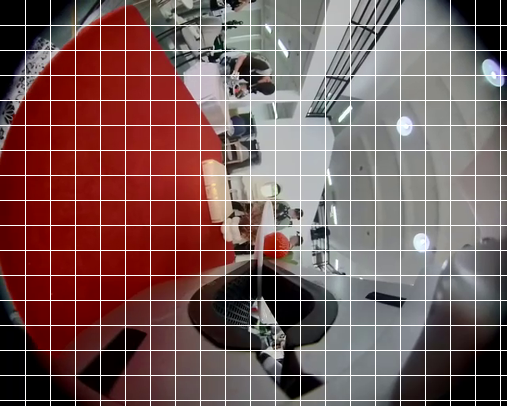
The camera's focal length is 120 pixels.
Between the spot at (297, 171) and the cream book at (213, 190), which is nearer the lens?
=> the cream book at (213, 190)
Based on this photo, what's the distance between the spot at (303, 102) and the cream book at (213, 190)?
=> roughly 3.84 metres
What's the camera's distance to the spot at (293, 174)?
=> roughly 3.30 metres
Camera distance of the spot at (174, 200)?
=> roughly 0.23 metres
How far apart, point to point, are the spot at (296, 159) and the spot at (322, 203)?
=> roughly 2.90 metres
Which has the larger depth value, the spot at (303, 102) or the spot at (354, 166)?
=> the spot at (354, 166)
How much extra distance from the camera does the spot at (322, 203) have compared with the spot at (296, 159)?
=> roughly 1.83 metres
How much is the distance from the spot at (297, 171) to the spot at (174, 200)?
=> roughly 3.47 metres
